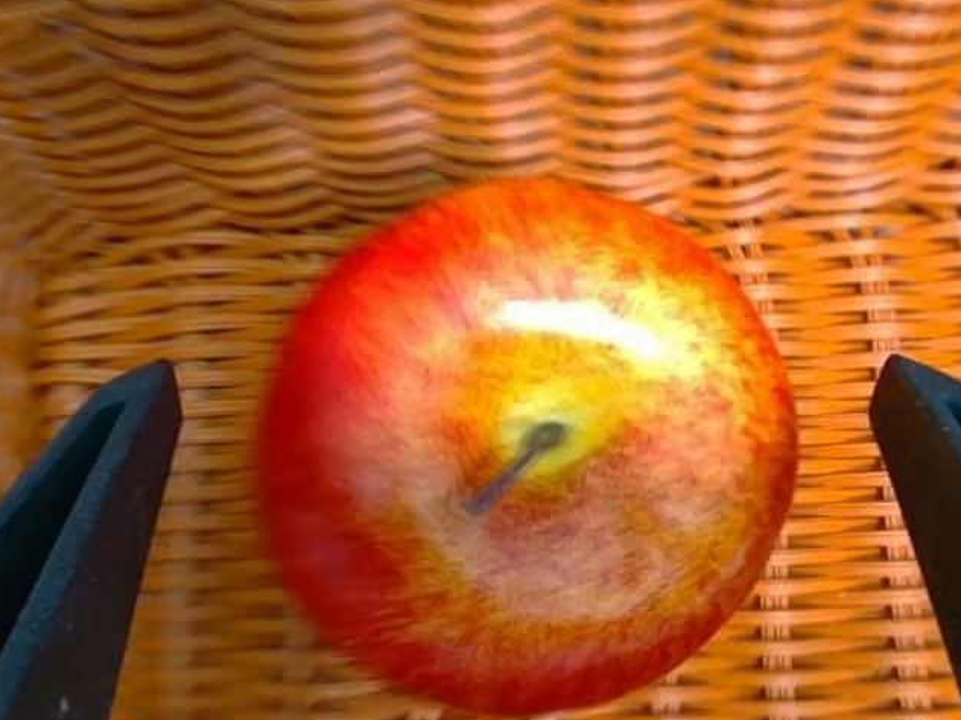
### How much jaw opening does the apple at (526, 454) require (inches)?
about 2.8 in

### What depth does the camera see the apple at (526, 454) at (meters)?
about 0.126 m

